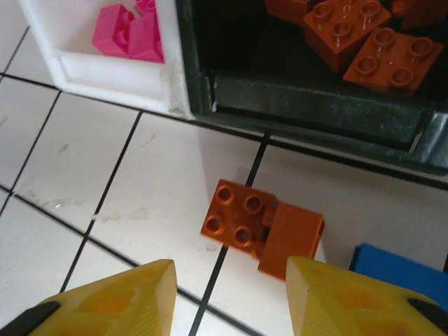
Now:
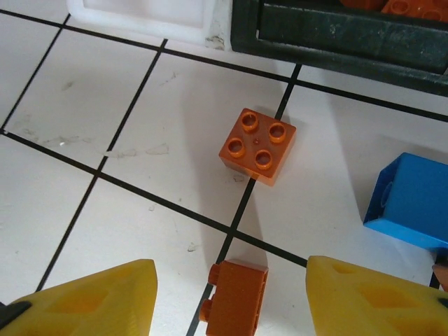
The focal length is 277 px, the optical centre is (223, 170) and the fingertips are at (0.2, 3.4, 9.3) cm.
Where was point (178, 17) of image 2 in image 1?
[142, 90]
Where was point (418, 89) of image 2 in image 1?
[385, 162]
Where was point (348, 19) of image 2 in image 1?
[297, 92]
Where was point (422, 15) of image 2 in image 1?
[391, 72]
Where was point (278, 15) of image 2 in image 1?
[229, 89]
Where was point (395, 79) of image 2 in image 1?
[358, 152]
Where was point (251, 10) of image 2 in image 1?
[202, 86]
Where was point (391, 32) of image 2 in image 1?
[346, 105]
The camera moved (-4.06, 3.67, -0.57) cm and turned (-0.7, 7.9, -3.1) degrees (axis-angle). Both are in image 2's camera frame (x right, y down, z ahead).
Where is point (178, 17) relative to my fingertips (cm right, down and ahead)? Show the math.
In image 1: (142, 90)
Lens distortion: small
With the camera's turn undone = (142, 90) rotated by (0.7, -7.9, 3.1) degrees = (103, 77)
Shift in x = 103 − 178 = -75 px
Pixels from centre = 103 − 223 = -120 px
Depth = (focal length × move right − pixels from centre × move ahead) / shift = (277 × (-4.06) − (-120) × (-0.57)) / (-75) = (-1124.62 − 68.4) / (-75) = -1193.02 / (-75) = 15.9 cm
Right of the camera = (x − centre x) × depth / focal length = (178 − 223) × 15.9 / 277 = -2.6 cm
Down from the camera = (y − centre y) × depth / focal length = (17 − 170) × 15.9 / 277 = -8.8 cm
Offset = (right, down, depth) − fingertips = (-2.6, -8.8, 15.9) − (0.2, 3.4, 9.3) = (-2.8, -12.2, 6.6) cm
Would closing now pinch that exact spot? no
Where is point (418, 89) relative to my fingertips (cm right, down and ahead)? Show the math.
In image 1: (385, 162)
Lens distortion: small
With the camera's turn undone = (385, 162) rotated by (0.7, -7.9, 3.1) degrees = (338, 166)
Shift in x = 338 − 418 = -80 px
Pixels from centre = 338 − 223 = 115 px
Depth = (focal length × move right − pixels from centre × move ahead) / shift = (277 × (-4.06) − 115 × (-0.57)) / (-80) = (-1124.62 − (-65.55)) / (-80) = -1059.07 / (-80) = 13.2 cm
Right of the camera = (x − centre x) × depth / focal length = (418 − 223) × 13.2 / 277 = 9.3 cm
Down from the camera = (y − centre y) × depth / focal length = (89 − 170) × 13.2 / 277 = -3.9 cm
Offset = (right, down, depth) − fingertips = (9.3, -3.9, 13.2) − (0.2, 3.4, 9.3) = (9.1, -7.3, 3.9) cm
Would closing now pinch that exact spot? no
